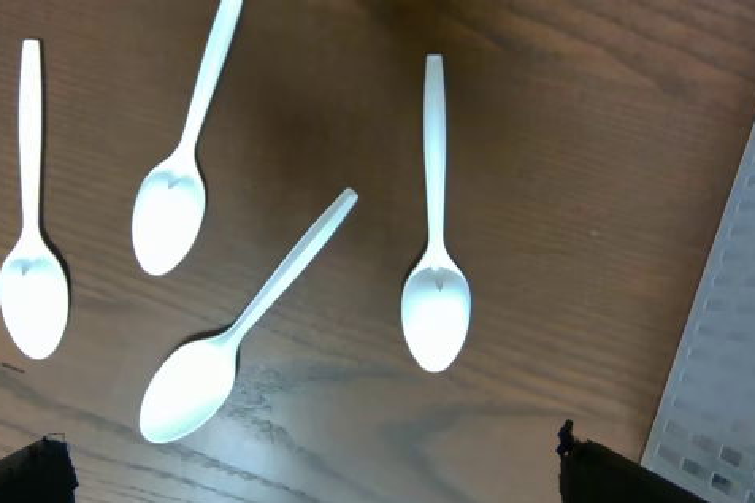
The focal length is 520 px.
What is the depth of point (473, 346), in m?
0.284
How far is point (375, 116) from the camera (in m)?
0.276
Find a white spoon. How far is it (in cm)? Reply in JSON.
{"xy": [436, 291], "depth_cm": 27.9}
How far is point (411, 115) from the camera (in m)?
0.276
